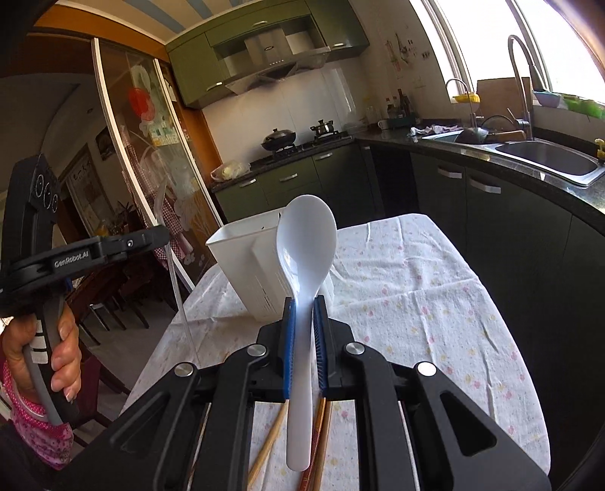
Range to the spot at pixel [366, 260]? Tell me briefly. -> Looking through the camera, the spot at pixel [366, 260] is about 41 centimetres away.
Range to the spot at pixel [357, 267]? Tell me briefly. -> Looking through the camera, the spot at pixel [357, 267] is about 41 centimetres away.
Range to the spot at pixel [121, 277]? Tell me briefly. -> Looking through the camera, the spot at pixel [121, 277] is about 208 centimetres away.
